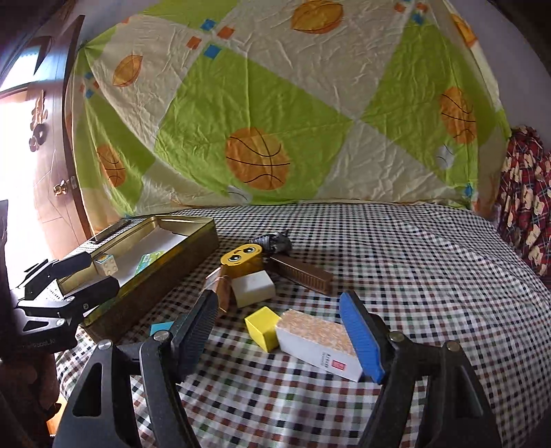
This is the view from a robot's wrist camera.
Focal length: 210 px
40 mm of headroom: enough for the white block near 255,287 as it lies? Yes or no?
yes
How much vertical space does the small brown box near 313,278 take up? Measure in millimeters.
23 mm
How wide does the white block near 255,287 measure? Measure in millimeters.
46 mm
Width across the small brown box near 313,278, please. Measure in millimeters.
27 mm
